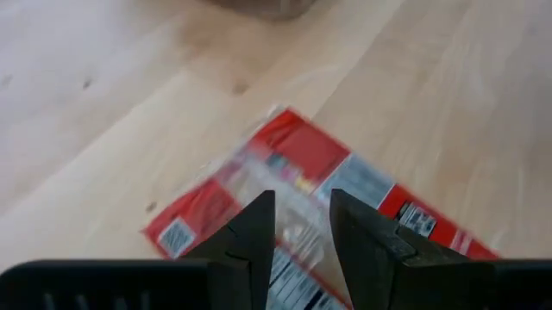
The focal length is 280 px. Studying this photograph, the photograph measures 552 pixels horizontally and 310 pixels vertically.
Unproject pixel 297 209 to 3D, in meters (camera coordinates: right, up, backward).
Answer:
(0.010, -0.027, -0.147)

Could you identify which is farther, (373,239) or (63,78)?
(63,78)

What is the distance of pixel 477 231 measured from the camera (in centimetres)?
14.6

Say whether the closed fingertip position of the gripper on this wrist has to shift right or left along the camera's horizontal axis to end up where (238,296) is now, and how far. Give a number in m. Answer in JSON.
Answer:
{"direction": "left", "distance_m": 0.017}

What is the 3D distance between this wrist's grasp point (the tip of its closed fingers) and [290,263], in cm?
3.9

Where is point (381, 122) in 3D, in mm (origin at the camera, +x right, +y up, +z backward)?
(66, 23, -179)

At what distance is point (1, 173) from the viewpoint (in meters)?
0.148

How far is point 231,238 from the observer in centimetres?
6.7

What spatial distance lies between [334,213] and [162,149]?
110 mm

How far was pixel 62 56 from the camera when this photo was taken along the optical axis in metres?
0.194

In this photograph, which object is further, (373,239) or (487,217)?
(487,217)

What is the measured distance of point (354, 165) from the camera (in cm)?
16.2

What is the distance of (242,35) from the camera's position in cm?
21.5

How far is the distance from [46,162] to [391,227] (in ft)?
0.584

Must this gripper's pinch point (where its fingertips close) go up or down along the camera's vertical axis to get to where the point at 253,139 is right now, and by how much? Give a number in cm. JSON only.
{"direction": "up", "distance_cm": 3.0}

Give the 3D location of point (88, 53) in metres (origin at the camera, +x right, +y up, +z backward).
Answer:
(-0.135, 0.074, -0.197)

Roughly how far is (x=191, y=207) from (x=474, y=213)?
0.151 meters

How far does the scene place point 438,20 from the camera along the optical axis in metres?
0.238

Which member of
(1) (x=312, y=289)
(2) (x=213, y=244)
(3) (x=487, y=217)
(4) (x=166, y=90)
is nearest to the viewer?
(2) (x=213, y=244)

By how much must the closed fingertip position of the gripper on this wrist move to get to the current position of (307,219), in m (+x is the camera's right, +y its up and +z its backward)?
(0.005, -0.013, -0.035)

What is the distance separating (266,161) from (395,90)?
0.348 ft

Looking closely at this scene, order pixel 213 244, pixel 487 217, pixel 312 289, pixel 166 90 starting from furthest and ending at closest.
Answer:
pixel 166 90 > pixel 487 217 > pixel 312 289 > pixel 213 244

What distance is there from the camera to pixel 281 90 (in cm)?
18.8

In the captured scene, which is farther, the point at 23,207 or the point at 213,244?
the point at 23,207

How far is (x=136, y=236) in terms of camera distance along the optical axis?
136 millimetres

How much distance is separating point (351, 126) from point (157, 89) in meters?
0.128
